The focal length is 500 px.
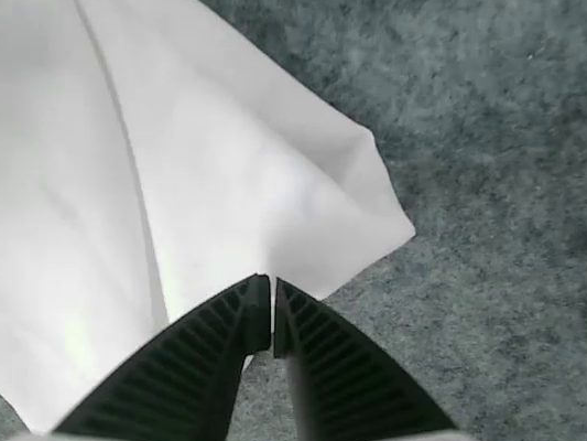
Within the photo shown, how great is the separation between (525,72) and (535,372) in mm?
111

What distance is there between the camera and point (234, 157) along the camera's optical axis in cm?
13.8

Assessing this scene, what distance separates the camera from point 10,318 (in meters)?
0.183

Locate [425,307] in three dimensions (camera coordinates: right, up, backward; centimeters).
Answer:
(4.5, -3.0, -17.0)

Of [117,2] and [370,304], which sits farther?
[370,304]

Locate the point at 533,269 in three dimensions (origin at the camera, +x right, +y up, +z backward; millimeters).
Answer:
(78, -16, -160)

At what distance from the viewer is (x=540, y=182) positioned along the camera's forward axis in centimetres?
14.4

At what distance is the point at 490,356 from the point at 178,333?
0.123 m

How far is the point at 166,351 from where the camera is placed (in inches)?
3.92

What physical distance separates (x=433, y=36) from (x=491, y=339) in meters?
0.107

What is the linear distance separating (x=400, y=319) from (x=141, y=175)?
0.322 ft

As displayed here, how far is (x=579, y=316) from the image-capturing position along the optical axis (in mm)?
168

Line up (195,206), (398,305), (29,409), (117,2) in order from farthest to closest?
(29,409) > (398,305) > (195,206) > (117,2)

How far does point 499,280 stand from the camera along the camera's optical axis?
0.162m

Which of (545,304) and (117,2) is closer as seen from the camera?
(117,2)

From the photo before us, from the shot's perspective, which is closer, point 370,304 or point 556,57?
point 556,57

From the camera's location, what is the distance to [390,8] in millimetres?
124

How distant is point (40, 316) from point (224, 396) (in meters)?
0.109

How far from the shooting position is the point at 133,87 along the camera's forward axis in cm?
13.3

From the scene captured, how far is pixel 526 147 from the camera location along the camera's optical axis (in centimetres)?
13.9

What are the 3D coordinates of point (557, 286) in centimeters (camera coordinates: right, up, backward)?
(8.7, -2.2, -16.2)

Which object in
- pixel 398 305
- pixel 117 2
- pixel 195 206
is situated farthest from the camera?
pixel 398 305

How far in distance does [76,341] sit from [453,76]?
152 millimetres
